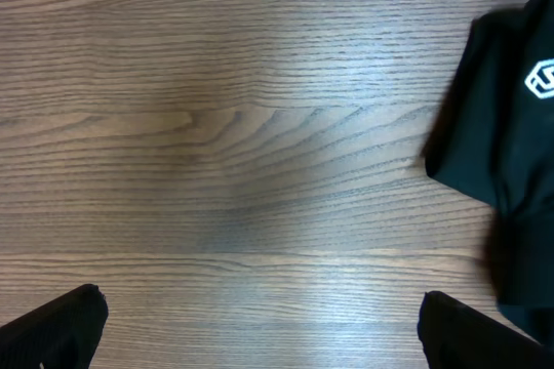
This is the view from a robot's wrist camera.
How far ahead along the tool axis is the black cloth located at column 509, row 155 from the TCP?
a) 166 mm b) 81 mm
a) 166 mm
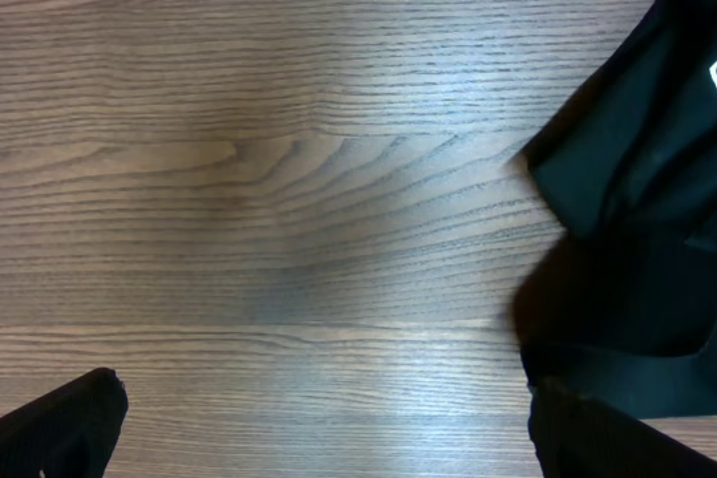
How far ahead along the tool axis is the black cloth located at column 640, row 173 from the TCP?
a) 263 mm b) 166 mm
b) 166 mm
